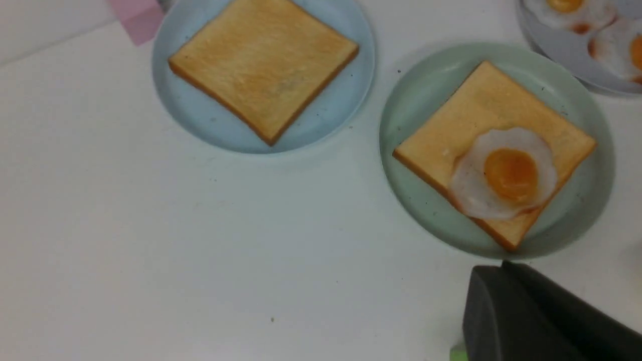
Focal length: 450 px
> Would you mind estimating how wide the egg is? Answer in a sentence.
The egg has a width of 8.6 cm.
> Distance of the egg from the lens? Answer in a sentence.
The egg appears at a camera distance of 33.4 cm.
